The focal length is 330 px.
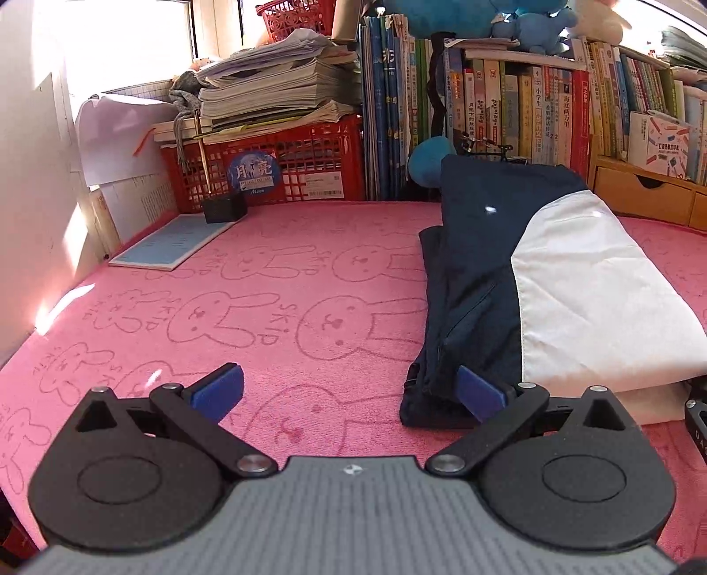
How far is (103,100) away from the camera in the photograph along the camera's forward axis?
0.335 meters

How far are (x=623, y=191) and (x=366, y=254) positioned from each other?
0.433 m

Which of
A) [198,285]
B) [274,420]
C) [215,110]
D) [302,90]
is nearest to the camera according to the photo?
[274,420]

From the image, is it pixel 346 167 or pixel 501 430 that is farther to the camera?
pixel 346 167

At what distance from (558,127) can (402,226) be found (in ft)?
1.015

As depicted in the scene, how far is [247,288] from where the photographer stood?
30.8 cm

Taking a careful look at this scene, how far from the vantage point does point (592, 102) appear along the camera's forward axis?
377 millimetres

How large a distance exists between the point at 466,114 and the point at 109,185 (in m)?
0.569

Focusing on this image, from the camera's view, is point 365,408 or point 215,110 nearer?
point 365,408

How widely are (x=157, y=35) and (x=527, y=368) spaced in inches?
30.84

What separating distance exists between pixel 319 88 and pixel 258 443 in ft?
1.282

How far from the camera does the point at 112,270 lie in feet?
1.280

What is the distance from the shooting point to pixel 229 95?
0.396 meters

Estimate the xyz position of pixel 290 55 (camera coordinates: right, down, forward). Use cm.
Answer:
(-8.5, -31.4, 36.3)

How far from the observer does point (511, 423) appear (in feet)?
0.235

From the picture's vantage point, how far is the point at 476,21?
0.340 m

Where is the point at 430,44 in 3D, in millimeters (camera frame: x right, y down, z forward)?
(112, -350, 372)

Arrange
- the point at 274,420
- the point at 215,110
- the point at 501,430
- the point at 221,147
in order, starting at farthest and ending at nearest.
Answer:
the point at 221,147, the point at 215,110, the point at 274,420, the point at 501,430

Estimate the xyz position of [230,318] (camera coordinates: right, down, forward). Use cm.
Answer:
(-10.5, 2.7, 27.0)

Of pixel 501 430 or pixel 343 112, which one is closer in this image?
pixel 501 430

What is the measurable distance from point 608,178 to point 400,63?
1.186 feet

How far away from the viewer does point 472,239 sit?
0.705 feet

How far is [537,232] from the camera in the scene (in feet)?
0.686
